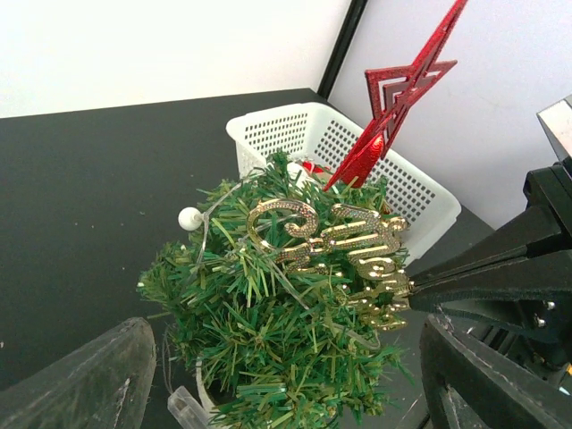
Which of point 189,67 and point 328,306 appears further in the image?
point 189,67

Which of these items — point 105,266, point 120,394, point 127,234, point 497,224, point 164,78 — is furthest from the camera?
point 497,224

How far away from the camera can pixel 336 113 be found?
694mm

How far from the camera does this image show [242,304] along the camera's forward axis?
190mm

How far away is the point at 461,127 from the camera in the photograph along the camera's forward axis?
2.694ft

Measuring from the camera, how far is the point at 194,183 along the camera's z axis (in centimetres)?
58.6

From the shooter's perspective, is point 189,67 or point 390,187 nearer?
point 390,187

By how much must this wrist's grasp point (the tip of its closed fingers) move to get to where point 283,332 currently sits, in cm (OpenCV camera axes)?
(-0.2, 2.5, 7.9)

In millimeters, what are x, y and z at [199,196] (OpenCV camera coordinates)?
(-141, -33, 567)

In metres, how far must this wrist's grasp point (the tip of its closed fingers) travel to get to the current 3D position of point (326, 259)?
0.088

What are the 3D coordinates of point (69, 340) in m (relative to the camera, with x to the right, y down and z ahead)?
(-0.227, 0.129, 0.361)

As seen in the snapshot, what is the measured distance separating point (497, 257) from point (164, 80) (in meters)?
0.704

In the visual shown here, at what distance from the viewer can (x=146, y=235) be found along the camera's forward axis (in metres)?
0.484

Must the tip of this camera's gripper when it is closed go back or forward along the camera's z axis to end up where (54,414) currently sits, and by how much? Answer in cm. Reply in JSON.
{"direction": "back", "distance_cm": 3.8}

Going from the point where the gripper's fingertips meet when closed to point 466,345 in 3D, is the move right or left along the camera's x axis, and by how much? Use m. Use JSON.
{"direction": "right", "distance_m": 0.038}

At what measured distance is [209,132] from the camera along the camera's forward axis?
27.70 inches

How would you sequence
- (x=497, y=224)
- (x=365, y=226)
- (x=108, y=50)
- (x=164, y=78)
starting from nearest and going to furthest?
(x=365, y=226), (x=108, y=50), (x=164, y=78), (x=497, y=224)

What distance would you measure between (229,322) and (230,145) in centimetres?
55.2

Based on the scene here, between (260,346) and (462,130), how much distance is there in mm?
816

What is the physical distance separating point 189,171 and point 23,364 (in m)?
0.359

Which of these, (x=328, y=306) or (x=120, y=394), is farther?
(x=328, y=306)

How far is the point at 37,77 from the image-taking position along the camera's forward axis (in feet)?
1.816

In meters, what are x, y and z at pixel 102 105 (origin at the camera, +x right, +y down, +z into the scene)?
(-0.348, -0.209, 0.656)

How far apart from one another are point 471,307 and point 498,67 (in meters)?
0.744

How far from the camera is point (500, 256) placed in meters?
0.171

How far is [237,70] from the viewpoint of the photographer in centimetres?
80.9

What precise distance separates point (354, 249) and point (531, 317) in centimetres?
9.9
